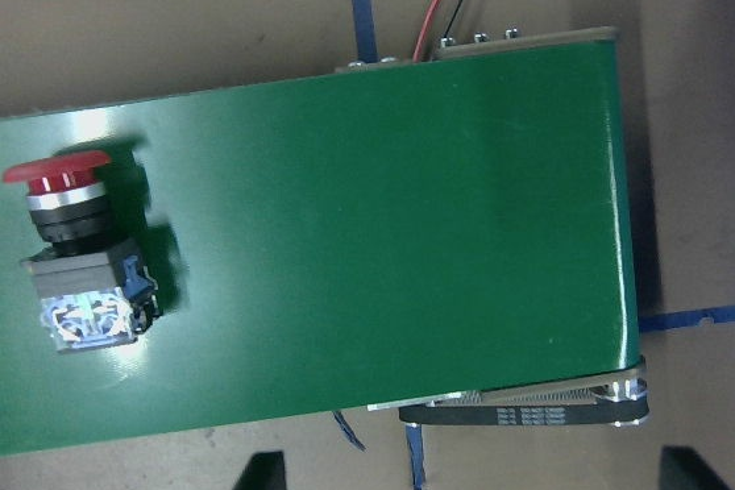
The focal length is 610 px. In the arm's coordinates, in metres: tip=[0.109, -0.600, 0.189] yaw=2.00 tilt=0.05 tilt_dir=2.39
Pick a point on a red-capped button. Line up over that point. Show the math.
Red-capped button: at (62, 173)
Going straight down, the gripper lands at: (438, 343)
Error right in the image ~ -0.151 m
Error up in the image ~ 0.080 m
Image right, in the arm's axes = (cos(yaw), sin(yaw)) = (cos(2.00), sin(2.00)) = (-0.416, 0.909)
Image up, in the arm's axes = (-sin(yaw), cos(yaw)) = (-0.909, -0.416)
Move = error right * image right + error up * image up = -0.151 * (-0.416, 0.909) + 0.080 * (-0.909, -0.416) = (-0.010, -0.171) m
Target = tip + move = (0.109, -0.600) + (-0.010, -0.171) = (0.099, -0.771) m
Distance to move = sqrt((-0.010)**2 + (-0.171)**2) = 0.171 m
Lined up before the move (within 0.02 m)? 0.171 >= 0.02, so no
